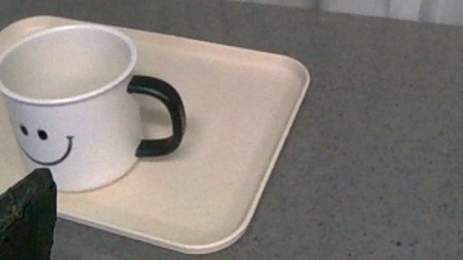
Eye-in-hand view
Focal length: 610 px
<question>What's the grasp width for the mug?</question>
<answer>9.6cm</answer>
